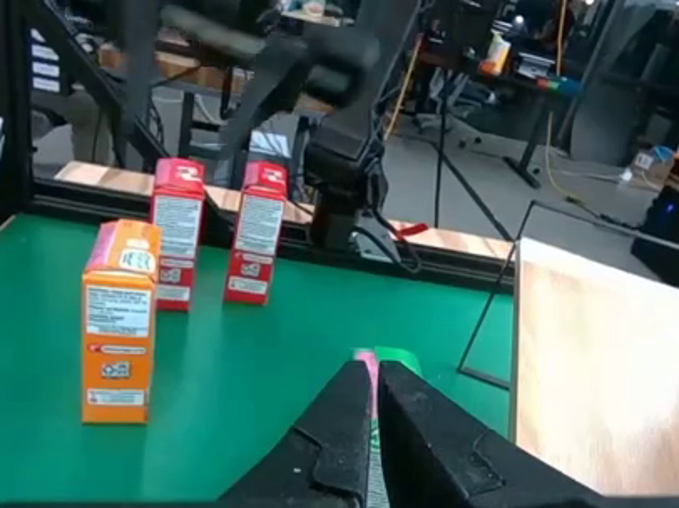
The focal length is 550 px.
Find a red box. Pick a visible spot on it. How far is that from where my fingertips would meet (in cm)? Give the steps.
Where the fingertips would meet: pixel (382, 390), depth: about 10.9 cm
Red box: pixel (176, 209), depth: about 45.0 cm
Forward = object depth - fingertip depth = 45.0 - 10.9 = 34.1 cm
Right of the fingertips: about -13.7 cm
Down from the fingertips: about -9.2 cm
Straight-line distance = sqrt(forward^2 + right^2 + down^2) = sqrt(34.1^2 + (-13.7)^2 + (-9.2)^2) = 37.9 cm
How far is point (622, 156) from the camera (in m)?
4.55
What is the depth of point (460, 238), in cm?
82.2
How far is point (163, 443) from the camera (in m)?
0.38
